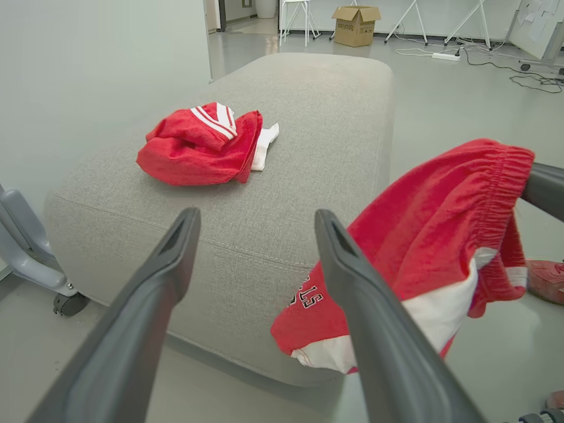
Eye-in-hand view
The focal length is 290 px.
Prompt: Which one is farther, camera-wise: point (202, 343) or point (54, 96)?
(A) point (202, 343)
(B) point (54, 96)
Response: (B)

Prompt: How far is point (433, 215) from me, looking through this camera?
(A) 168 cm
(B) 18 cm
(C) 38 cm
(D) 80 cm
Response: (B)

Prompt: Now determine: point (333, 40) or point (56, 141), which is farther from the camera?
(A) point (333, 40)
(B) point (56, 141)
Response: (A)

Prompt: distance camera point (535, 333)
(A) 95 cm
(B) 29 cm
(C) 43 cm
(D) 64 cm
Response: (D)

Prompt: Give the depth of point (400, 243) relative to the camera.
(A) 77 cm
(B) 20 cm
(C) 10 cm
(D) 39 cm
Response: (B)

